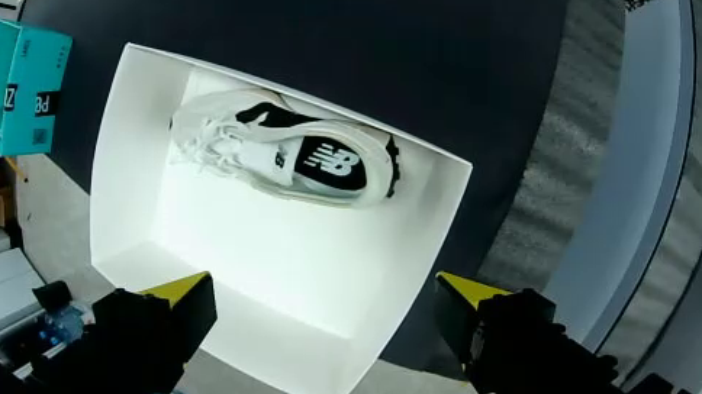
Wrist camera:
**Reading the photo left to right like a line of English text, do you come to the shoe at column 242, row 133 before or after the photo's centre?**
before

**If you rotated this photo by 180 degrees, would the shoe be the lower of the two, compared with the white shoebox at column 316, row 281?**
yes

